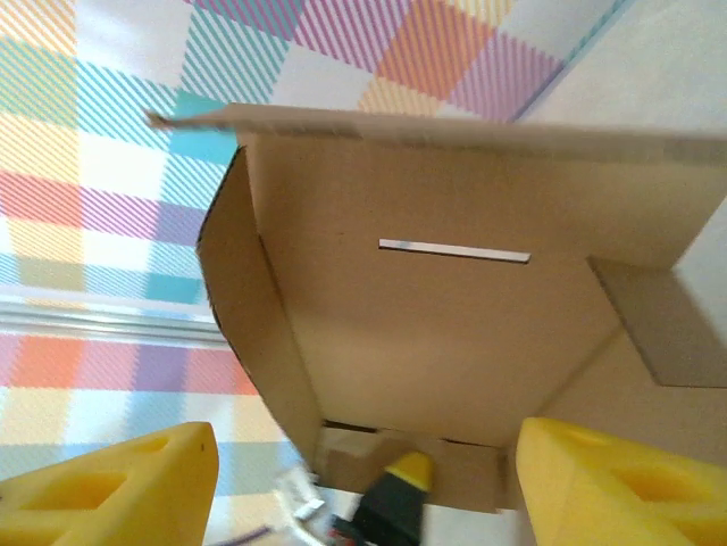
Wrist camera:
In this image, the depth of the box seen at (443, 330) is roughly 22 cm.
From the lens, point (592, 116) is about 40 cm away.
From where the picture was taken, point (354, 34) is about 41 cm away.
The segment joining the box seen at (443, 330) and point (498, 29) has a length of 34 cm.
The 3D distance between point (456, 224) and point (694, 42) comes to 32 cm.
